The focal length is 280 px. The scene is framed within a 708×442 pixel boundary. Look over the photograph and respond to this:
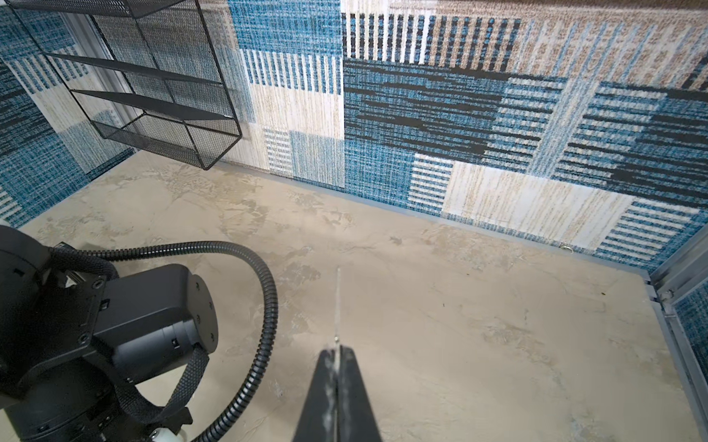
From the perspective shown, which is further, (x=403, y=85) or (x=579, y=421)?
(x=403, y=85)

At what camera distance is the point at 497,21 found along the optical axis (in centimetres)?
36.9

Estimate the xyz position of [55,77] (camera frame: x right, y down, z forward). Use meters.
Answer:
(-0.682, -0.307, 0.591)

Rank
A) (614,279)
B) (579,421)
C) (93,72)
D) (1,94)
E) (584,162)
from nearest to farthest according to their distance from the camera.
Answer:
(579,421) < (584,162) < (614,279) < (1,94) < (93,72)

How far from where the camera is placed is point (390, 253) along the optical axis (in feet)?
1.66

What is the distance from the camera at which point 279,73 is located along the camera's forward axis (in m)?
0.52

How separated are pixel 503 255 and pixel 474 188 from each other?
11.9 cm

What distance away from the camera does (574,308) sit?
440 mm

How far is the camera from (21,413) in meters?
0.15

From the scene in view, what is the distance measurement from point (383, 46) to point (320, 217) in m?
0.30

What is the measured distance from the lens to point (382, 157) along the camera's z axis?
0.56 m

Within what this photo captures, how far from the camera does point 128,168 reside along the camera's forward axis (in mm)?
687

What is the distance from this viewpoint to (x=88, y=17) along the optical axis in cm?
56.9

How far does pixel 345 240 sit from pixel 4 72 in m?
0.76

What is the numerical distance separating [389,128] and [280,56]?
0.23m

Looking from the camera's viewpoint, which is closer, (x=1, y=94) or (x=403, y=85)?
(x=403, y=85)

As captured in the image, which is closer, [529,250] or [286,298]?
[286,298]

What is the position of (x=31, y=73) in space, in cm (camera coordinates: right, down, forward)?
(-69.2, -29.7, 55.3)

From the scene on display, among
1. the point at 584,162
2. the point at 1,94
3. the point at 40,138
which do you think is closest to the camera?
the point at 584,162

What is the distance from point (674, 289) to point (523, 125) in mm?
339

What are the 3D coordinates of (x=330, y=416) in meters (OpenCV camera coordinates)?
(-0.006, 0.043, 0.069)

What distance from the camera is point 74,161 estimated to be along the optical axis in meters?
0.66

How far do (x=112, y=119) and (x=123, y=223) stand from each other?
36.0 cm
